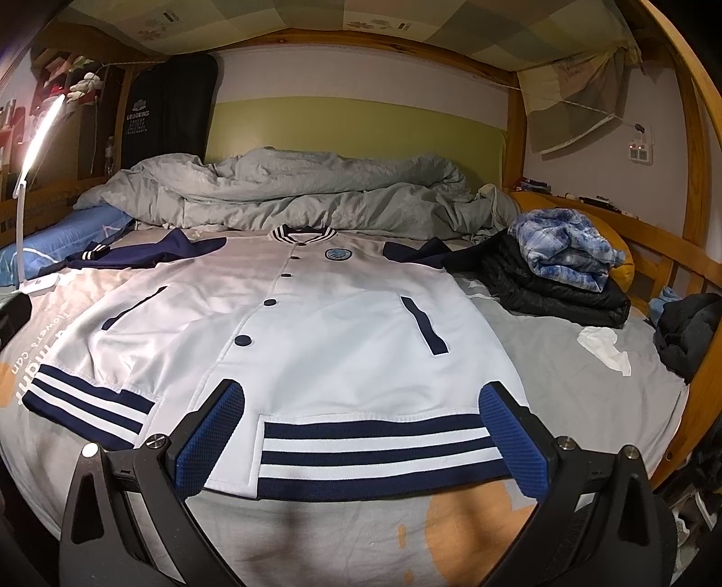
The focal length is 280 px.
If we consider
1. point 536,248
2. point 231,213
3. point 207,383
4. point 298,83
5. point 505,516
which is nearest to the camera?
point 505,516

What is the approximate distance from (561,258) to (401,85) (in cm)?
113.0

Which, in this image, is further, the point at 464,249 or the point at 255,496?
the point at 464,249

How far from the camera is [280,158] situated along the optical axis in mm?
816

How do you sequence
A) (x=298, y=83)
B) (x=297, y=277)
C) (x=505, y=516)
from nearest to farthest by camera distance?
(x=505, y=516) → (x=297, y=277) → (x=298, y=83)

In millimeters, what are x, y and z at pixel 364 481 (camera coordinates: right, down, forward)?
(3, 119, 156)

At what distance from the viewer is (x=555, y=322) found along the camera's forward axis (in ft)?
1.17

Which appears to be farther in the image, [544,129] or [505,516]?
[544,129]

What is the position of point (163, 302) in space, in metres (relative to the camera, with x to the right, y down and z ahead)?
(-0.282, 0.002, 0.326)

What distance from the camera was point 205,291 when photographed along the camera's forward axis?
15.55 inches

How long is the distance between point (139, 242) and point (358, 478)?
2.935ft

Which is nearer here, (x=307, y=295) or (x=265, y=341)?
(x=265, y=341)

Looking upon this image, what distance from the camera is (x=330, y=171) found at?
2.691 feet

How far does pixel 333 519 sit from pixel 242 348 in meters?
0.18

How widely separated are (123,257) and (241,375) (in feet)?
1.78

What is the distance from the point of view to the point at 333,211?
808 millimetres

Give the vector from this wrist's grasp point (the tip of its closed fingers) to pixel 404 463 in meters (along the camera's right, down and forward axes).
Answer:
(0.029, 0.074, 0.037)

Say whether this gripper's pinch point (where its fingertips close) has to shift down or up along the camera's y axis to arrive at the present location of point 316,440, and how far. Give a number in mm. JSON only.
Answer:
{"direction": "down", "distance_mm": 62}

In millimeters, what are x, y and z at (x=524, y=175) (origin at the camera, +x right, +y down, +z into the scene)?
(854, -654, 1146)

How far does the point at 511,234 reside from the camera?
503mm

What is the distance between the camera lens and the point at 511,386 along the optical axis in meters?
0.22

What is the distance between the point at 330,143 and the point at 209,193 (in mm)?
589

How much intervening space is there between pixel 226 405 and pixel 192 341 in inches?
7.70

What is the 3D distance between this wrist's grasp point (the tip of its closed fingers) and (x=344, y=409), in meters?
0.09

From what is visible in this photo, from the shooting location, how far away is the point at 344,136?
106.5 cm

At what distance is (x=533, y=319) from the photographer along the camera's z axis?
14.68 inches

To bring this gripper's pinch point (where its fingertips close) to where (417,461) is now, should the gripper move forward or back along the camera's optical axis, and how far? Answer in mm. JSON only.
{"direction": "forward", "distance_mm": 37}
